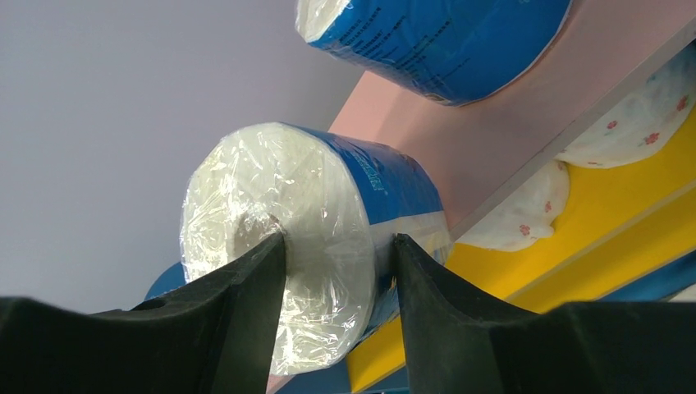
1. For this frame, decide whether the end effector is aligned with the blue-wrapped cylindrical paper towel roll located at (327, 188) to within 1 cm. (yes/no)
no
